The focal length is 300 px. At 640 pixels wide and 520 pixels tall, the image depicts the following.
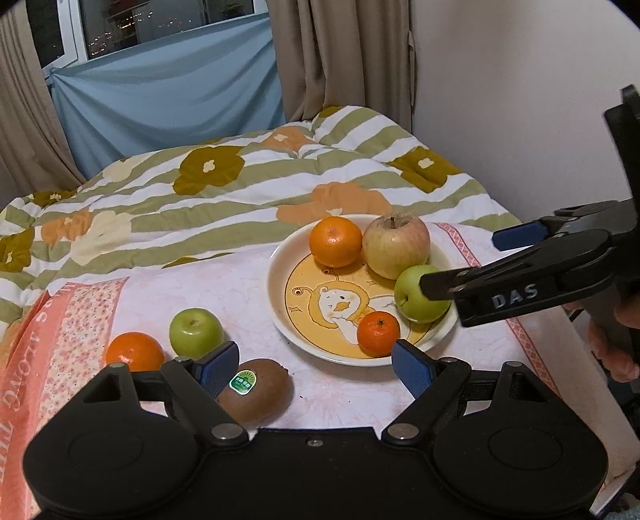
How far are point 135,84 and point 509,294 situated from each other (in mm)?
1597

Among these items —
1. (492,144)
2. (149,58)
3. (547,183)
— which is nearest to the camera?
(547,183)

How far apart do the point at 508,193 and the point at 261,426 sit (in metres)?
1.06

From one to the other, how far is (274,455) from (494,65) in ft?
3.76

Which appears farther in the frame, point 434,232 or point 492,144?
point 492,144

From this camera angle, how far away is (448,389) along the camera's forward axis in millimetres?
80

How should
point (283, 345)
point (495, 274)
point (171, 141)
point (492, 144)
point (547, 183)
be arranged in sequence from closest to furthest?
point (495, 274)
point (283, 345)
point (547, 183)
point (492, 144)
point (171, 141)

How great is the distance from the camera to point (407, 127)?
1312 millimetres

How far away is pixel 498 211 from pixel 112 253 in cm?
103.6

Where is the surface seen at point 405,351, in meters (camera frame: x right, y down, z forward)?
(0.041, 0.033, 0.127)

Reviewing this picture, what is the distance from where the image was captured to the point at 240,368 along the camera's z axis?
0.744 ft

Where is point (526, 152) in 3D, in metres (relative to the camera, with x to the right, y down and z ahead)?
(0.678, -0.403, 0.717)

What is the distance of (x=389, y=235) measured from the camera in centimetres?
28.0

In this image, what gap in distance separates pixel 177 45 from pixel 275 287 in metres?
1.39

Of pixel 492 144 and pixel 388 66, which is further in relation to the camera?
pixel 388 66

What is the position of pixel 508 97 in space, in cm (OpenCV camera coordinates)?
(63.3, -59.0, 68.9)

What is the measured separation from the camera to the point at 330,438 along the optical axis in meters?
0.06

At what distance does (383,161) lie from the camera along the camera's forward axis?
36.81 inches

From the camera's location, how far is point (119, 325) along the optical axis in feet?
1.00

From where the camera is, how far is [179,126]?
122.9 centimetres

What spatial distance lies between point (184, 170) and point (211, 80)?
61.3 cm

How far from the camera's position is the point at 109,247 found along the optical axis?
0.71 meters

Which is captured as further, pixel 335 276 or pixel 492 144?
pixel 492 144
